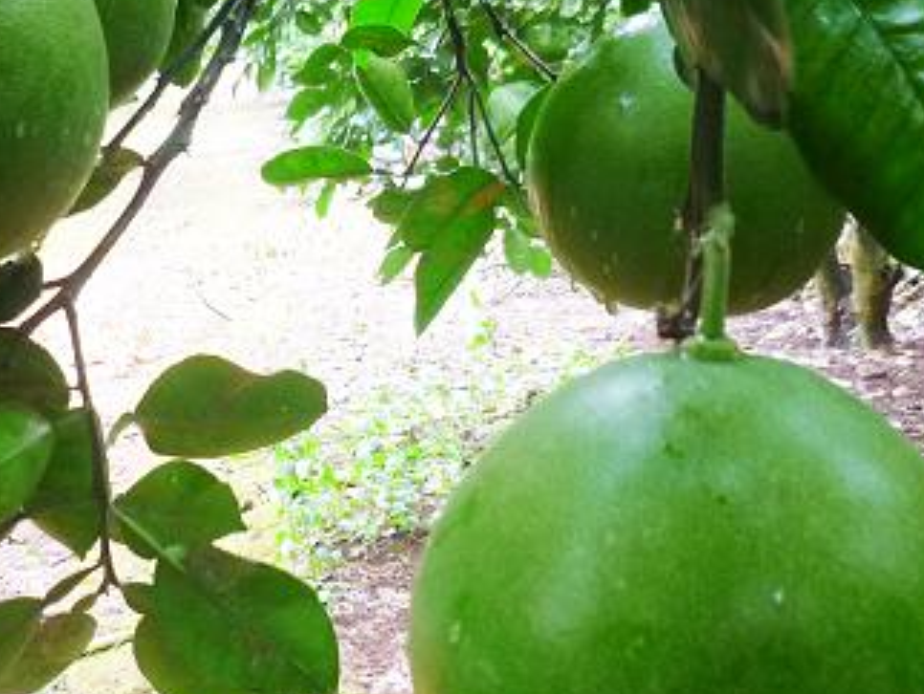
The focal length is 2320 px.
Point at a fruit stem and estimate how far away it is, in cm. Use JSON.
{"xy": [715, 276], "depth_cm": 67.2}
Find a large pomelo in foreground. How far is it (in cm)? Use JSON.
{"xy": [710, 635], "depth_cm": 64.6}
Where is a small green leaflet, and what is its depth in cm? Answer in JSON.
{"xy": [879, 90], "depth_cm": 67.9}
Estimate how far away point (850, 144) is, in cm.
67.3
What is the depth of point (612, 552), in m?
0.660
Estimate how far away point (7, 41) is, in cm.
70.5
